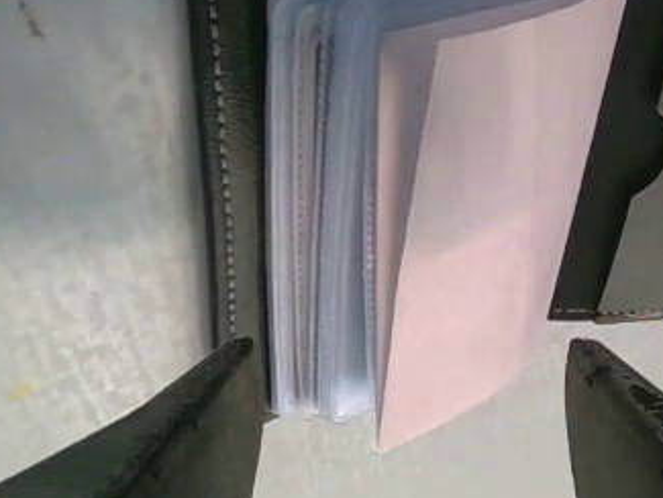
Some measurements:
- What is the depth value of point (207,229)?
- Roughly 6.5 inches from the viewpoint.
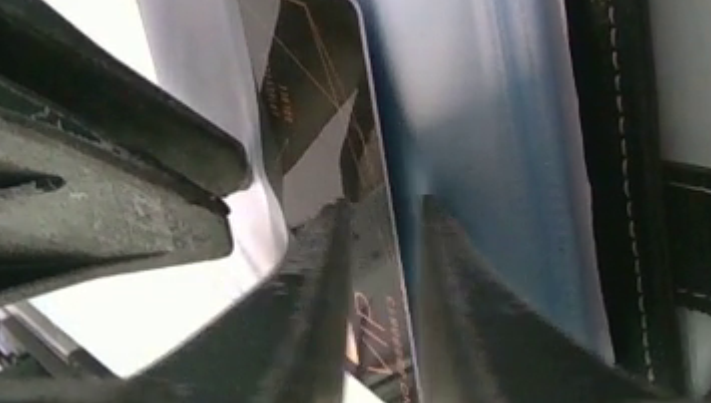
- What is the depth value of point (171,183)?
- Roughly 6.8 inches from the viewpoint.
